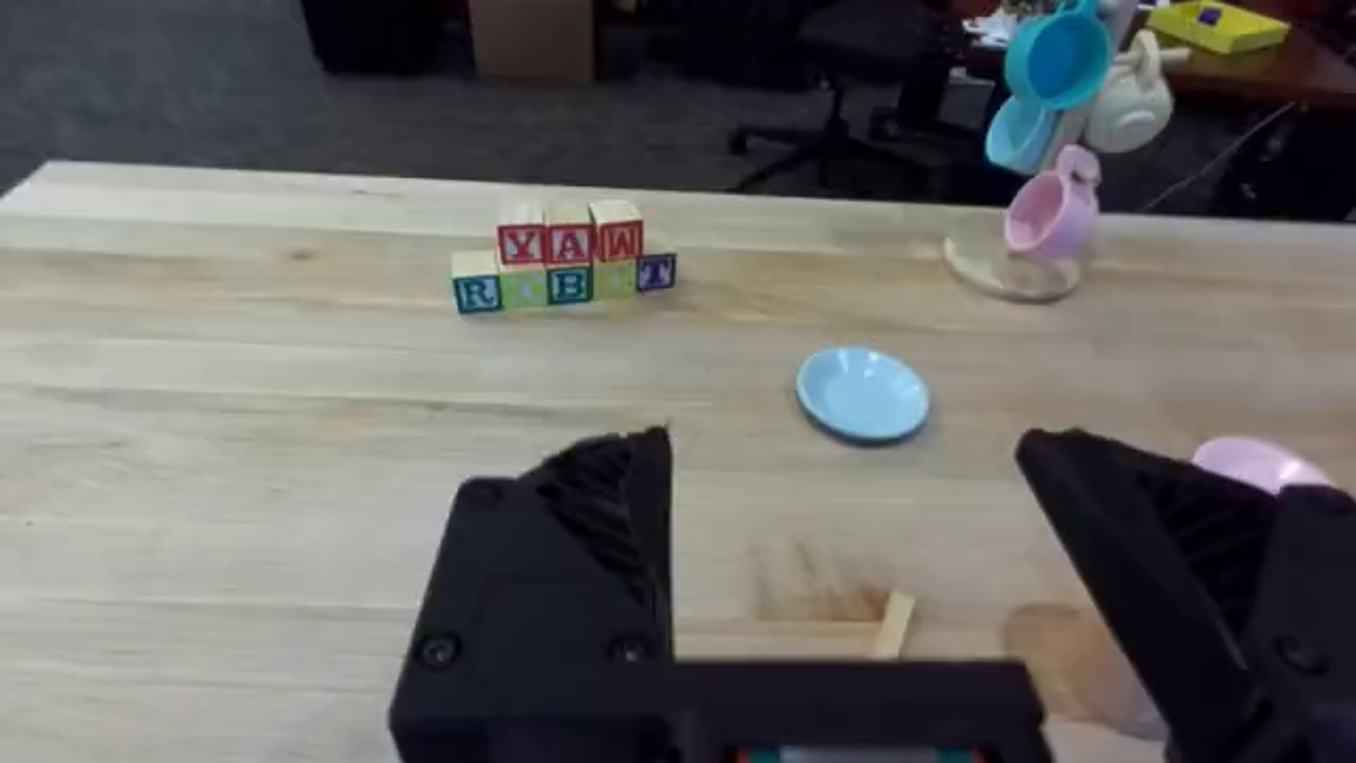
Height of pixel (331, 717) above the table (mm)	0
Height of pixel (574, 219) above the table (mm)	60
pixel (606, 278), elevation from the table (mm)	17
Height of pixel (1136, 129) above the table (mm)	119
